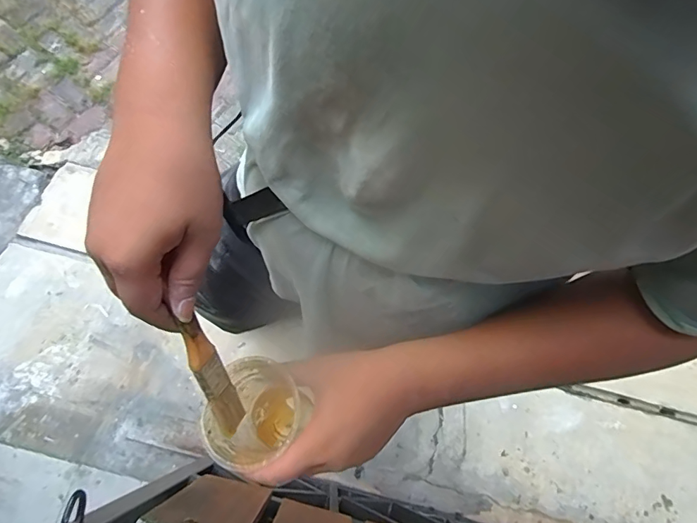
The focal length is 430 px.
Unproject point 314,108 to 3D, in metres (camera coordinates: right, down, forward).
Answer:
(-0.019, -0.086, 0.244)

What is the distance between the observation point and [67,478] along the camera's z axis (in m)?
1.179

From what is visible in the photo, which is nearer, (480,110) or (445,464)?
(480,110)

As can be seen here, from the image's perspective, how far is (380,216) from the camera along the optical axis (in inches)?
11.70

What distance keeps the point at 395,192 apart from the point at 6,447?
1464 millimetres

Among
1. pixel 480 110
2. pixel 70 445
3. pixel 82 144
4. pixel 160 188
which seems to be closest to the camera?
pixel 480 110

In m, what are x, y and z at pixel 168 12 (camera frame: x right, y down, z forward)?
(-0.118, -0.164, 0.285)

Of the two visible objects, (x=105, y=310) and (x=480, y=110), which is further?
(x=105, y=310)

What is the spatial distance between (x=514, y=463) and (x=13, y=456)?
55.58 inches

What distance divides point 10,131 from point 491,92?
213.7cm

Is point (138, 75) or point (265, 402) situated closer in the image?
point (138, 75)

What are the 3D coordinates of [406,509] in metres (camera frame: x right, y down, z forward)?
(0.150, 0.637, 1.113)

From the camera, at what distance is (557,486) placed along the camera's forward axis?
1249 millimetres

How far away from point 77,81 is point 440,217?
80.62 inches

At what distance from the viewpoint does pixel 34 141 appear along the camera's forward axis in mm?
1722

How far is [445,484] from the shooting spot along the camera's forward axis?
4.051 ft

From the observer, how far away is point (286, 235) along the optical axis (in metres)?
0.378

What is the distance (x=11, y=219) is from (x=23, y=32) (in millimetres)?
898

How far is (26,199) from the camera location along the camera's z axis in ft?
5.189

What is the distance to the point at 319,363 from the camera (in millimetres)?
376

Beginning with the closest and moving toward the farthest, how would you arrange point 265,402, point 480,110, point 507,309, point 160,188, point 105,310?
point 480,110 < point 160,188 < point 507,309 < point 265,402 < point 105,310

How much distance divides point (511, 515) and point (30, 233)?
1779 millimetres

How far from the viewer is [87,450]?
3.989ft
